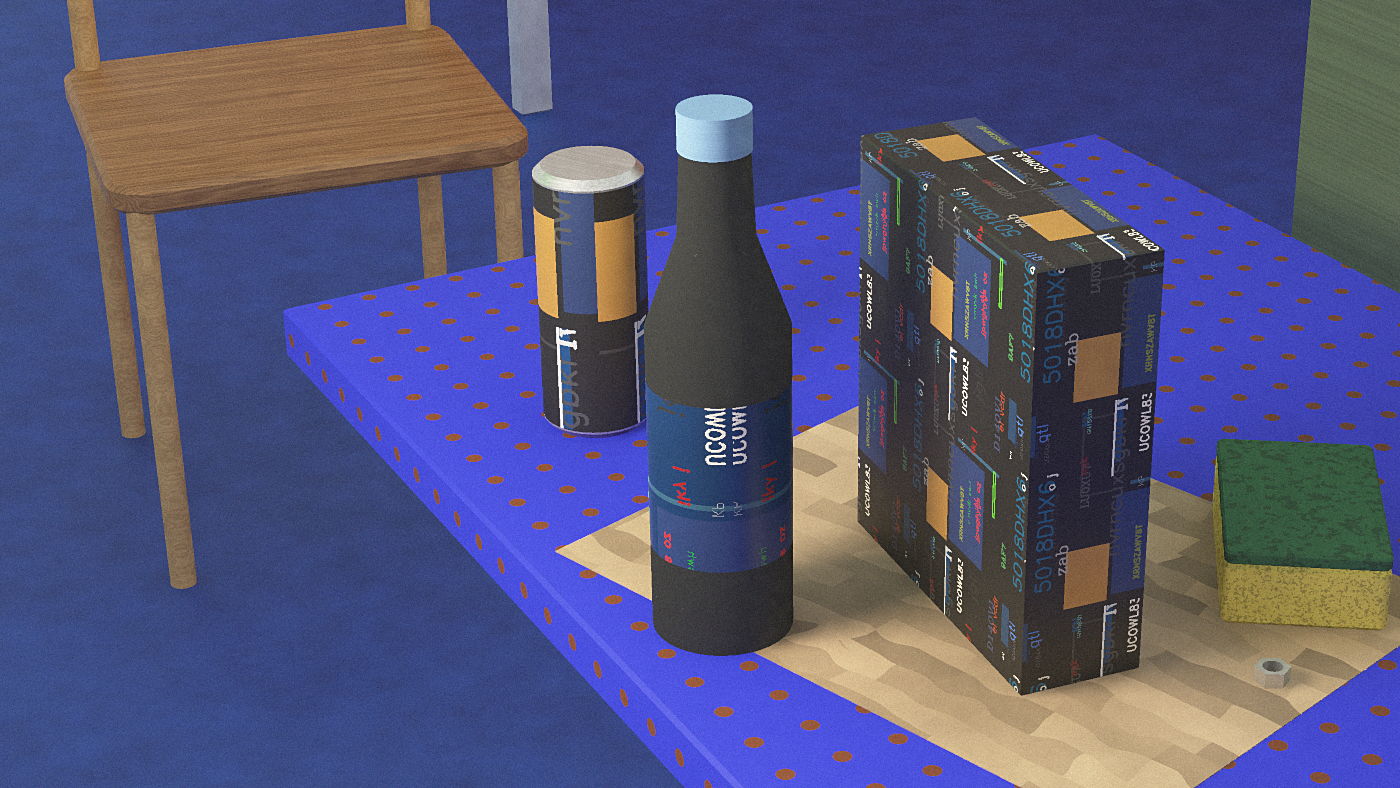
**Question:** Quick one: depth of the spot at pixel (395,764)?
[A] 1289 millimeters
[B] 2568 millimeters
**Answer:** [B]

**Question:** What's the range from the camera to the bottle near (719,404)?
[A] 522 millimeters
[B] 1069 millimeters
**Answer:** [B]

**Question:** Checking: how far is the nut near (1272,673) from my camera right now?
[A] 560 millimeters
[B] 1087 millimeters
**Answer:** [B]

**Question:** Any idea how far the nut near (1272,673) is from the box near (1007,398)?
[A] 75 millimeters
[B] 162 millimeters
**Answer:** [B]

